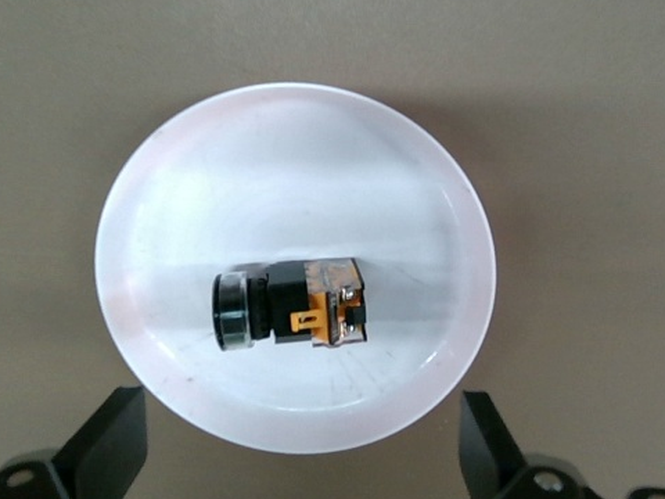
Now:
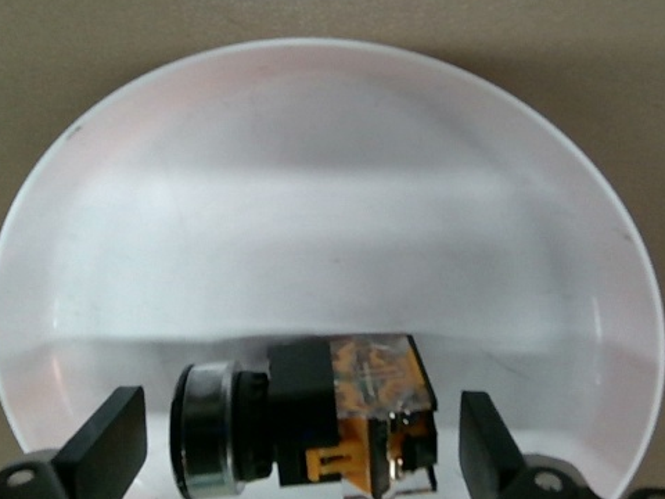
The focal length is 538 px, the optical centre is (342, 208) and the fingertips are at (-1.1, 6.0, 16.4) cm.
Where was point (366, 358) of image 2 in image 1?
[325, 269]
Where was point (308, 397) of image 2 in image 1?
[290, 285]
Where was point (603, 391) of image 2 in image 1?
[468, 292]
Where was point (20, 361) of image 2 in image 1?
[111, 278]
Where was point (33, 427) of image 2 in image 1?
[117, 319]
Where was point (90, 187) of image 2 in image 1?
[157, 170]
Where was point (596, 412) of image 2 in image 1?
[465, 303]
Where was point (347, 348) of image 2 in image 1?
[314, 265]
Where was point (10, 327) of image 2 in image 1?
[107, 257]
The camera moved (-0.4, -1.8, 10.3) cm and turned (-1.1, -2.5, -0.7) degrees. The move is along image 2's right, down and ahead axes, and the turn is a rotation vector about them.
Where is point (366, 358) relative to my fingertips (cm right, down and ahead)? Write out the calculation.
In image 1: (325, 269)
Lens distortion: small
With the camera's turn undone = (325, 269) rotated by (1.1, 2.5, 0.7) degrees = (348, 258)
Parallax in y = 258 - 358 = -100 px
Pixels from centre = 258 - 208 = 50 px
Depth = (focal length * move down - pixels from centre * move ahead) / parallax = (538 * (-1.8) - 50 * 10.3) / (-100) = (-968.4 - 515) / (-100) = -1483.4 / (-100) = 14.8 cm
Right of the camera = (x - centre x) * depth / focal length = (366 - 342) * 14.8 / 538 = 0.7 cm
Down from the camera = (y - centre y) * depth / focal length = (358 - 208) * 14.8 / 538 = 4.1 cm
Offset = (right, down, depth) - fingertips = (0.7, 4.1, 14.8) - (-1.1, 6.0, 16.4) = (1.8, -1.9, -1.6) cm
Would the fingertips close on that exact spot? no
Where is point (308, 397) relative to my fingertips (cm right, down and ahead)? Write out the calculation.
In image 1: (290, 285)
Lens distortion: small
With the camera's turn undone = (290, 285) rotated by (1.1, 2.5, 0.7) degrees = (313, 274)
Parallax in y = 274 - 397 = -123 px
Pixels from centre = 274 - 208 = 66 px
Depth = (focal length * move down - pixels from centre * move ahead) / parallax = (538 * (-1.8) - 66 * 10.3) / (-123) = (-968.4 - 679.8) / (-123) = -1648.2 / (-123) = 13.4 cm
Right of the camera = (x - centre x) * depth / focal length = (308 - 342) * 13.4 / 538 = -0.8 cm
Down from the camera = (y - centre y) * depth / focal length = (397 - 208) * 13.4 / 538 = 4.7 cm
Offset = (right, down, depth) - fingertips = (-0.8, 4.7, 13.4) - (-1.1, 6.0, 16.4) = (0.3, -1.3, -3.0) cm
Would the fingertips close on that exact spot? maybe
